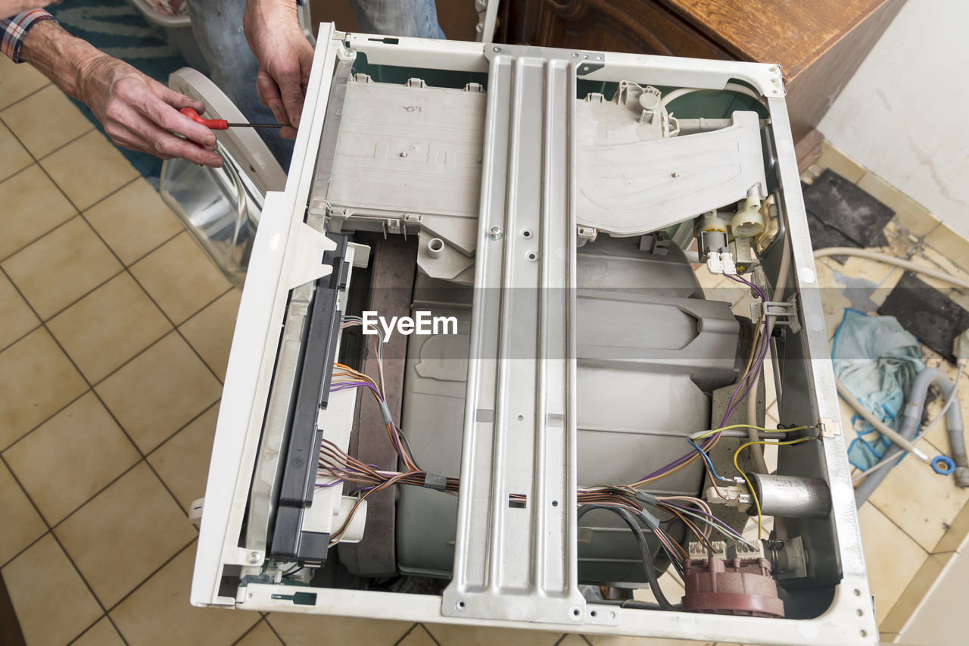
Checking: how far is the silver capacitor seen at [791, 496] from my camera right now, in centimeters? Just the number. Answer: 79
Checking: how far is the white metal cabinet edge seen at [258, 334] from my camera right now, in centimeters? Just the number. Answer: 79
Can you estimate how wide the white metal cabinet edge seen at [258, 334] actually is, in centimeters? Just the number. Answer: 4
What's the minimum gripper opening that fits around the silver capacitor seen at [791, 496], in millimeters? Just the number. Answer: 40
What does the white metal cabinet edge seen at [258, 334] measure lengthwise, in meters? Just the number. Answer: 0.58
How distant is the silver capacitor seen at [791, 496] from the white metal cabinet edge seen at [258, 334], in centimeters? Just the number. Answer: 55
